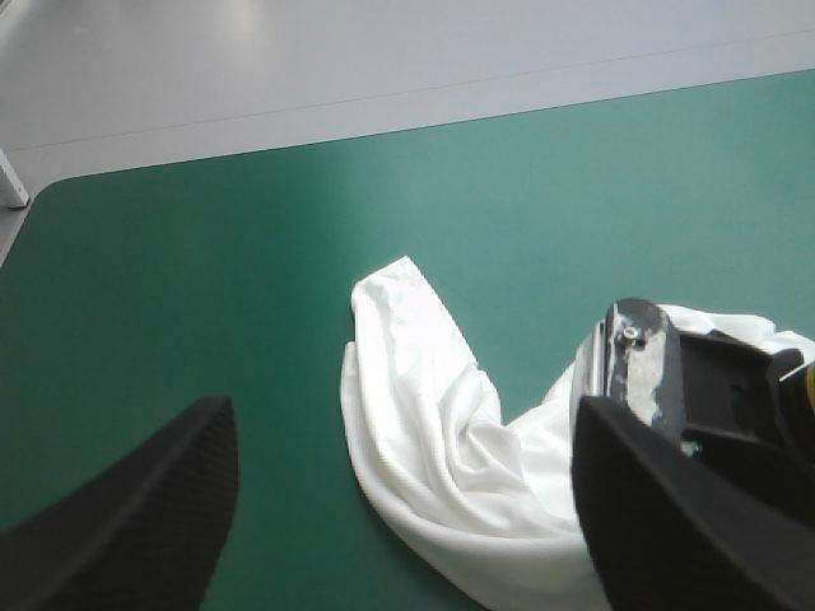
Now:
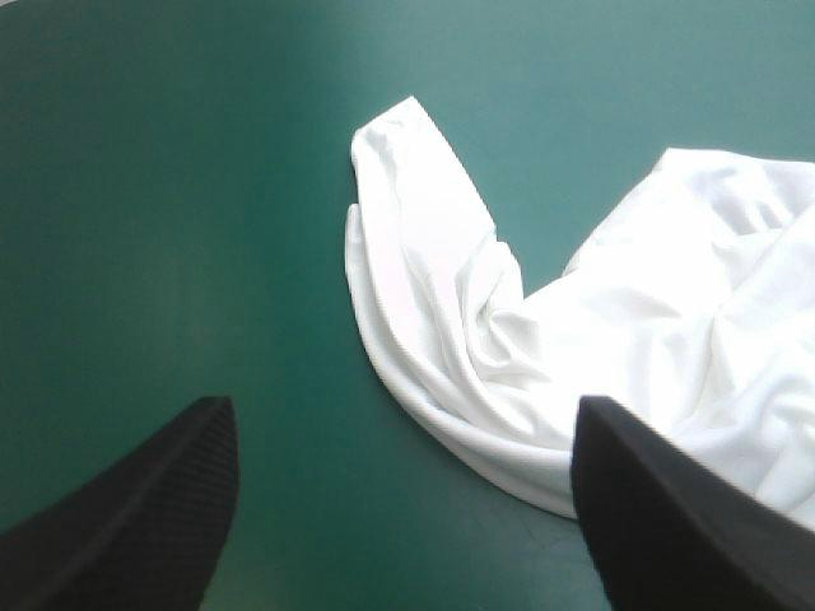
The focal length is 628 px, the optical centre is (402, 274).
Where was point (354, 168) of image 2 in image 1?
[353, 312]
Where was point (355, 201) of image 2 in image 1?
[352, 340]
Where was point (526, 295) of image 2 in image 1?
[505, 422]
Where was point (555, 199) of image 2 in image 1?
[530, 339]
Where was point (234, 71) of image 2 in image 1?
[256, 237]
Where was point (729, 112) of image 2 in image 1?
[678, 274]
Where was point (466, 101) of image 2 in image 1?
[453, 261]
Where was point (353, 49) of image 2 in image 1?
[358, 221]
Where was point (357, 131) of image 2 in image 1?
[356, 283]
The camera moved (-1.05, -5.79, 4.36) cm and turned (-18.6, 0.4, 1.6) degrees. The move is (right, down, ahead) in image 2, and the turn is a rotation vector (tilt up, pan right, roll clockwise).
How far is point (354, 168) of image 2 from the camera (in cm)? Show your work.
Same point in image 1: (353, 312)
Lens distortion: small
Without the rotation = (353, 312) rotated by (18.6, -0.4, -1.6) degrees = (345, 106)
Disparity in y = 106 - 168 = -62 px
Pixels from centre = 106 - 274 = -168 px
Depth = (focal length * move down - pixels from centre * move ahead) / disparity = (628 * (-5.79) - (-168) * 4.36) / (-62) = (-3636.12 - (-732.48)) / (-62) = -2903.64 / (-62) = 46.8 cm
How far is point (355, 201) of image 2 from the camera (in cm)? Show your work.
Same point in image 1: (352, 340)
Lens distortion: small
Without the rotation = (352, 340) rotated by (18.6, -0.4, -1.6) degrees = (346, 135)
Disparity in y = 135 - 201 = -66 px
Pixels from centre = 135 - 274 = -139 px
Depth = (focal length * move down - pixels from centre * move ahead) / disparity = (628 * (-5.79) - (-139) * 4.36) / (-66) = (-3636.12 - (-606.04)) / (-66) = -3030.08 / (-66) = 45.9 cm
